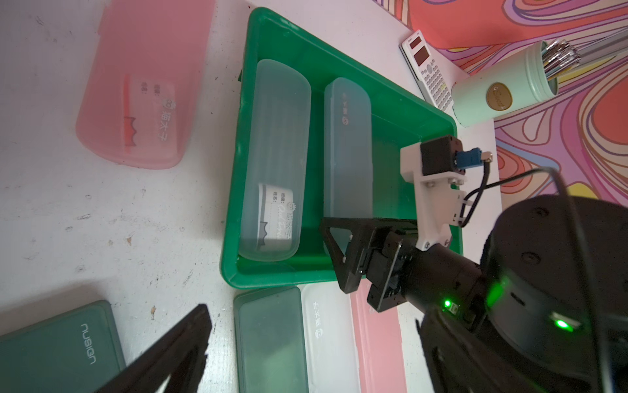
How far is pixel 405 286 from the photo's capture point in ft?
0.659

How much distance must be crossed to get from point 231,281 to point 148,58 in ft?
0.659

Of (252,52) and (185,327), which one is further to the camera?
(252,52)

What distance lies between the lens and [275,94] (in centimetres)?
25.0

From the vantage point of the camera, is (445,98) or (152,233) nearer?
(152,233)

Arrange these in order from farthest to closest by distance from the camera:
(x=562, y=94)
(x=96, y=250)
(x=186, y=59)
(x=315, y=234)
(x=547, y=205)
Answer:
(x=562, y=94) > (x=315, y=234) > (x=186, y=59) > (x=96, y=250) > (x=547, y=205)

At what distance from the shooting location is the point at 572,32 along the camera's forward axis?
0.498 meters

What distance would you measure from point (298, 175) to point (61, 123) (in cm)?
20.4

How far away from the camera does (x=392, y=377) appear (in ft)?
1.037

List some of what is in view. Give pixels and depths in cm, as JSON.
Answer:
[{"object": "storage box", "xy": [391, 112], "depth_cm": 36.4}, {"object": "dark green case", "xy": [57, 346], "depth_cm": 14.7}]

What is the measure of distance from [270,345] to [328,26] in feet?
1.345

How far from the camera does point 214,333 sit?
0.217m

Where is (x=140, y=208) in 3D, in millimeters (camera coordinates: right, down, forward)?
(-156, 13, 196)

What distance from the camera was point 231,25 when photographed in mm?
257

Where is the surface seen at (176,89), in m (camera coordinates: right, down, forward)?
(-0.130, -0.091, 0.206)

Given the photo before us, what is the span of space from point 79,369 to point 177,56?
9.72 inches

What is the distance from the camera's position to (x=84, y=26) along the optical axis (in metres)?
0.190

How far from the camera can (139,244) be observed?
193mm
